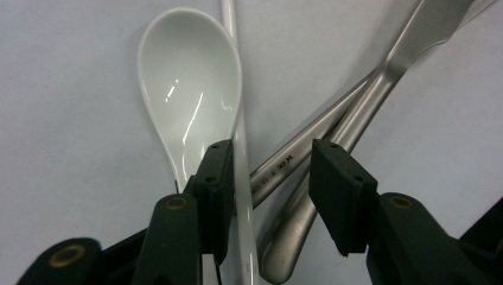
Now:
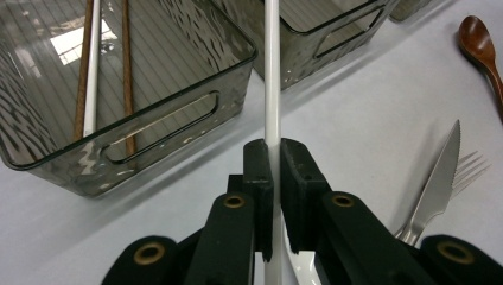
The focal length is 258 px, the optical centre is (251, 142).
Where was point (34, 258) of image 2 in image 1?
out of view
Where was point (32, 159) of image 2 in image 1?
out of view
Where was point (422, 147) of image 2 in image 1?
out of view
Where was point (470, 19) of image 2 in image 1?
out of view
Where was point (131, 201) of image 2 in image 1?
out of view
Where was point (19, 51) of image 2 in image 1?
out of view
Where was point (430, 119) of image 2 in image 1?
out of view
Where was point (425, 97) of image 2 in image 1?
out of view
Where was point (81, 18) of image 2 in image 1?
out of view
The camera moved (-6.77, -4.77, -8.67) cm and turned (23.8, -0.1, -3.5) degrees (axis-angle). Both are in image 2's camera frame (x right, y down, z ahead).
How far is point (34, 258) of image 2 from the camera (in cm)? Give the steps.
In image 1: out of view, so can't triangulate
Estimated depth ≈ 17.6 cm
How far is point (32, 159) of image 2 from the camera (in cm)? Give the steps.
In image 1: out of view, so can't triangulate
Estimated depth ≈ 14.9 cm
